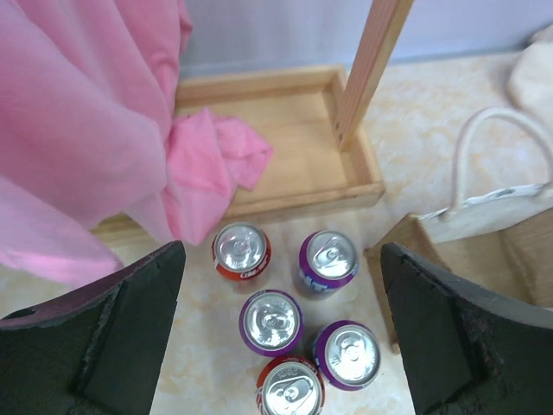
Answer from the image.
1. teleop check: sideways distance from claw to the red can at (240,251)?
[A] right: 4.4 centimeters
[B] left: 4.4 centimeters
B
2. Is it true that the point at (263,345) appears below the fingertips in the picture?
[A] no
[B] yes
B
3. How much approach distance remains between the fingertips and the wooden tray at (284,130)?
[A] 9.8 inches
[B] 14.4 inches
B
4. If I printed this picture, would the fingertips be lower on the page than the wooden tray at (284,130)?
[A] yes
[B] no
A
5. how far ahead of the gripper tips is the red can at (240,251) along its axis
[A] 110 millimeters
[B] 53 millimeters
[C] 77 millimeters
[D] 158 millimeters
A
